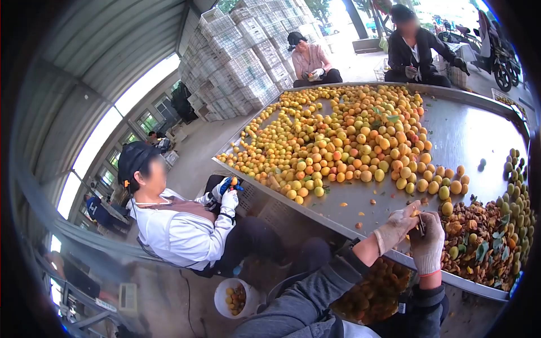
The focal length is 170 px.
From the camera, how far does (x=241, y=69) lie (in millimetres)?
2472

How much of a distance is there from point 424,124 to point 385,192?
0.47 m

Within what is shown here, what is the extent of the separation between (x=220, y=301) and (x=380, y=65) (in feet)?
9.44

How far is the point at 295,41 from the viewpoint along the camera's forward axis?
1318mm

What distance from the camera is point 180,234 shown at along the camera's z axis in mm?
560

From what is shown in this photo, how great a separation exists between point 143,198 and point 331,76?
1.74 meters

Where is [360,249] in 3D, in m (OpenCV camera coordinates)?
(0.157, 0.152, 0.282)

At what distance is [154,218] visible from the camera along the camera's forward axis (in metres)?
0.49

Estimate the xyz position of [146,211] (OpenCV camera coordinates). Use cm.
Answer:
(-48.8, 15.2, 49.0)

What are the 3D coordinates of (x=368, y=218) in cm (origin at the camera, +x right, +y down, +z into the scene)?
(30.6, 16.3, 51.9)

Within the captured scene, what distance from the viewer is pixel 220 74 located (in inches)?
102.26

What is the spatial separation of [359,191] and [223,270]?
2.449 feet

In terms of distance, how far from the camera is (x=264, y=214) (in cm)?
103.4

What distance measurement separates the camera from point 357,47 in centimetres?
312.1

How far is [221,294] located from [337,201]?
2.720ft

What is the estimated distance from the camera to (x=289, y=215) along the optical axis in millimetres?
1036

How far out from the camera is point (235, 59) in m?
2.36
